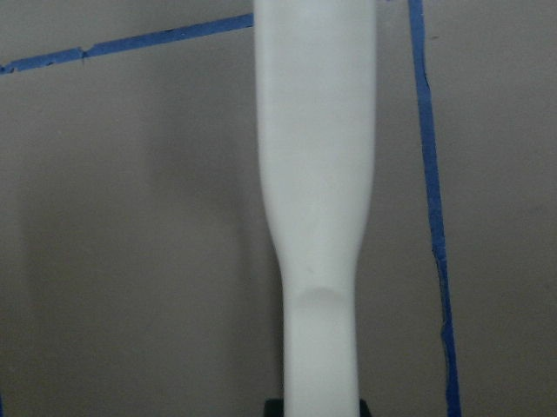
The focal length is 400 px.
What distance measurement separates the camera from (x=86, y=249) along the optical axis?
13.68 inches

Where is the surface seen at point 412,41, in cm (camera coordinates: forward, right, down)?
(29.9, 9.9, -12.4)

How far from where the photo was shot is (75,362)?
0.357m

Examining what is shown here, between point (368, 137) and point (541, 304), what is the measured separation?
264mm

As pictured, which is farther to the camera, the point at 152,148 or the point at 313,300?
the point at 152,148

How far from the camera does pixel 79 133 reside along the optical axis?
0.341 m

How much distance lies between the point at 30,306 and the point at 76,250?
0.069 m

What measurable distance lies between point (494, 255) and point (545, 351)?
8.1 cm

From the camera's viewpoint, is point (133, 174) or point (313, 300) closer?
point (313, 300)

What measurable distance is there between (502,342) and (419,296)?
7.0 centimetres

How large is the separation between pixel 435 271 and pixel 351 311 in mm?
212

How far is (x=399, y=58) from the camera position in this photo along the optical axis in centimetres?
30.1

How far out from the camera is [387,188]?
1.011 feet

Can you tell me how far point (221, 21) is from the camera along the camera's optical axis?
0.317 m

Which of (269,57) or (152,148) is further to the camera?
(152,148)

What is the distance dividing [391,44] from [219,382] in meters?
0.303

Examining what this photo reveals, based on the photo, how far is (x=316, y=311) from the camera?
0.115 m

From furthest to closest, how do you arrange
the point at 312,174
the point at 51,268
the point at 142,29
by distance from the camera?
the point at 51,268, the point at 142,29, the point at 312,174

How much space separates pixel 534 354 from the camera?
300 mm

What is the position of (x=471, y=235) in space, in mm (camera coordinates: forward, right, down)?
(302, 144, 22)

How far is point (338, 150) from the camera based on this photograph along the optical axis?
114 mm

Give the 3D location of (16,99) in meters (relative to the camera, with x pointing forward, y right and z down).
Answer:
(0.347, -0.228, -0.094)

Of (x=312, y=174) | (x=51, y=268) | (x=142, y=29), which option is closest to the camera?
(x=312, y=174)
